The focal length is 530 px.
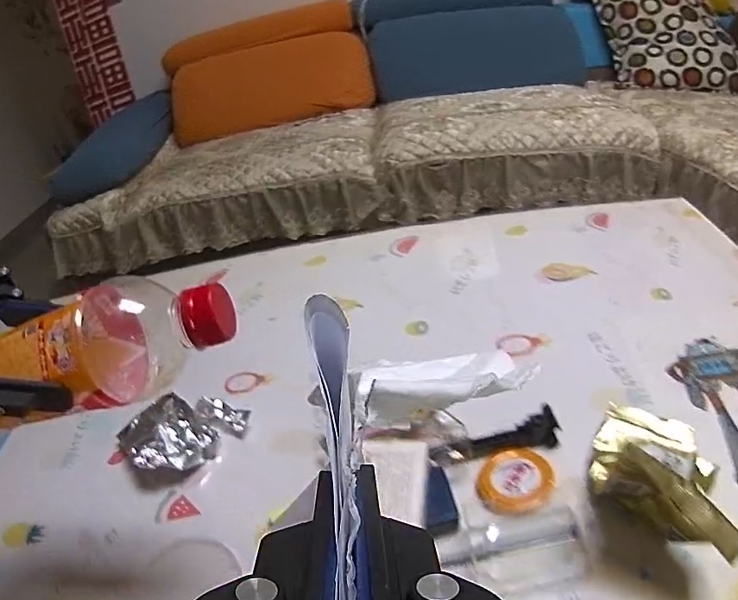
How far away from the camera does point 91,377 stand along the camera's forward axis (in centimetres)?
22.5

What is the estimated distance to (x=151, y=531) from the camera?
0.40 m

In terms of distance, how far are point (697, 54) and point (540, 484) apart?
5.828ft

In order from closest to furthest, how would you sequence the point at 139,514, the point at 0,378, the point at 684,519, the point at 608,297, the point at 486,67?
the point at 0,378, the point at 684,519, the point at 139,514, the point at 608,297, the point at 486,67

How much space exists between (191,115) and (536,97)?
122.0 cm

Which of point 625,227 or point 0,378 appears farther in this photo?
point 625,227

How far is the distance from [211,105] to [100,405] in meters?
1.81

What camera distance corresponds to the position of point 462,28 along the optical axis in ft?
5.57

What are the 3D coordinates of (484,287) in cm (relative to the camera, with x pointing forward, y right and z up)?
(62.6, 13.8, 1.7)

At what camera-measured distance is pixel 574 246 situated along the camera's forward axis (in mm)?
669

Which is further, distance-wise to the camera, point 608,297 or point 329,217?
point 329,217

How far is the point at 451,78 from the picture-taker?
68.12 inches

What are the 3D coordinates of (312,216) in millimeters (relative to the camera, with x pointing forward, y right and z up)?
(1357, -143, 218)

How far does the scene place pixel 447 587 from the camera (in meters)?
0.07

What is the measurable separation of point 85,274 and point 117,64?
119.0 cm

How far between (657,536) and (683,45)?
179.7 cm

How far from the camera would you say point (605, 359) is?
48.1 cm

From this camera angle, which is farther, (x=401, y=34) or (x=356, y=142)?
(x=401, y=34)

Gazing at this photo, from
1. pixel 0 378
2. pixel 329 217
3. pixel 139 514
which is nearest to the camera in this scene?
pixel 0 378

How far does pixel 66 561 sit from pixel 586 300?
0.60 metres

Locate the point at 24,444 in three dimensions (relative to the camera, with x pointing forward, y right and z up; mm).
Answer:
(530, -419, -166)

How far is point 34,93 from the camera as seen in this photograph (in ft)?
10.37

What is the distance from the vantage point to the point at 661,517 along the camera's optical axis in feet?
0.97
